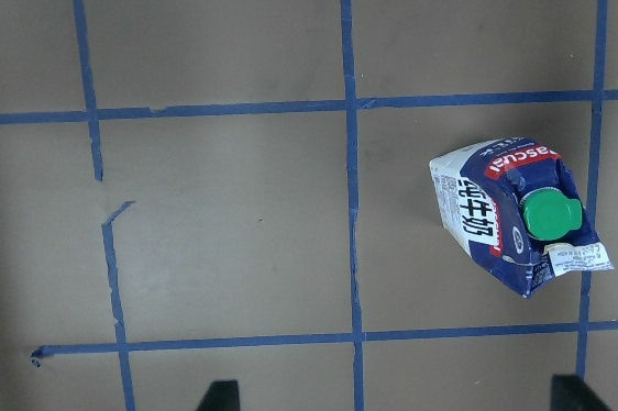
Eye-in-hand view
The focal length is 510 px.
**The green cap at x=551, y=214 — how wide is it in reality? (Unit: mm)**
35

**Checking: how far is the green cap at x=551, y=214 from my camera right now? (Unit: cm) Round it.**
31

